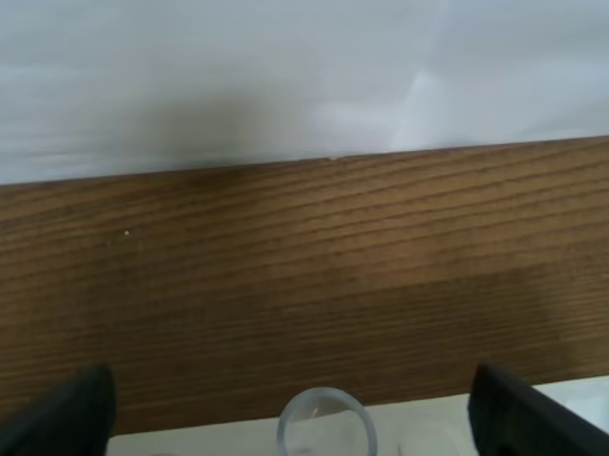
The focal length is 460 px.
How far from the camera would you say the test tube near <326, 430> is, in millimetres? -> Roughly 190 millimetres.
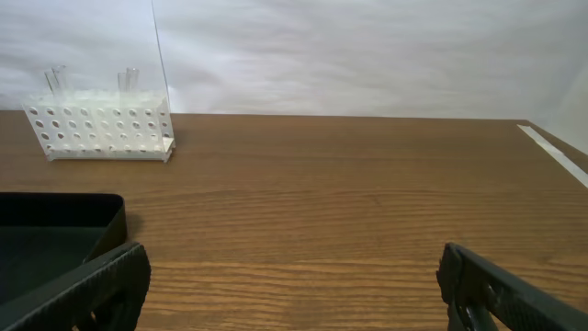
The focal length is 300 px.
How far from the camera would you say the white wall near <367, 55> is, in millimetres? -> Roughly 571 millimetres.
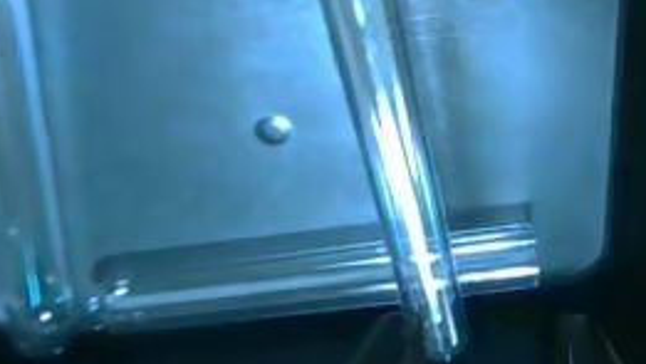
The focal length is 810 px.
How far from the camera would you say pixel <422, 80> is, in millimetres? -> Roughly 183 millimetres.
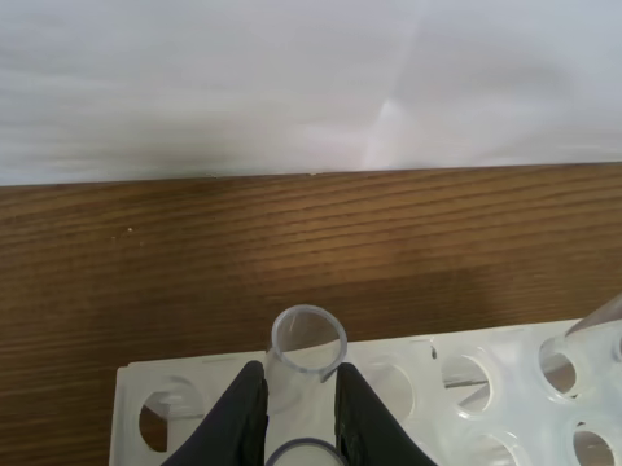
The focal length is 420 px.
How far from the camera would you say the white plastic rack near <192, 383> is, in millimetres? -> Roughly 117 millimetres.
